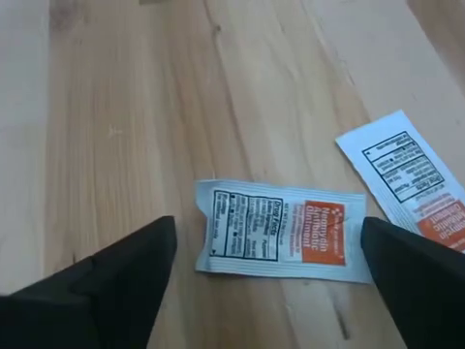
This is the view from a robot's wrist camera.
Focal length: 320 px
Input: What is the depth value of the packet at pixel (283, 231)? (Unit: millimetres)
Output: 108 millimetres, roughly.
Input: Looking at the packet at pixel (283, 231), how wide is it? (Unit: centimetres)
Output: About 3.0 centimetres, judging by the image.
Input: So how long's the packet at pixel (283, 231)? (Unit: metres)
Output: Around 0.053 metres, longest side.
